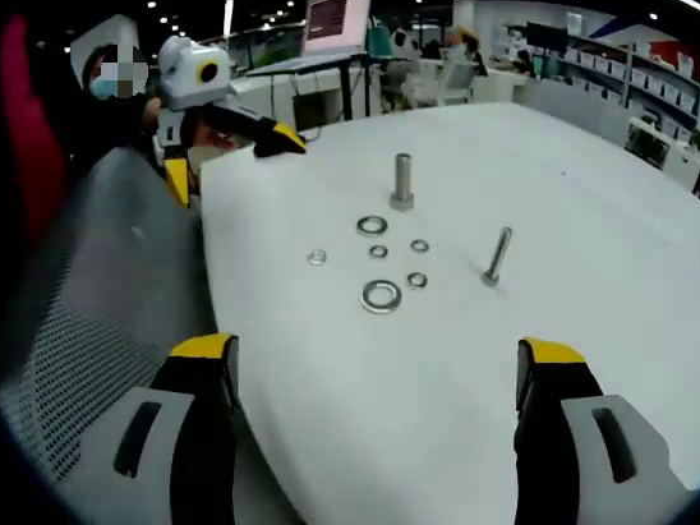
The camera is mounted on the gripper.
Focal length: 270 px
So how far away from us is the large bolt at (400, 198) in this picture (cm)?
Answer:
32.8 centimetres
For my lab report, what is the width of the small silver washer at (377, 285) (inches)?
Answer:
1.3 inches
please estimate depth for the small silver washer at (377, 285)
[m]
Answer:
0.239 metres
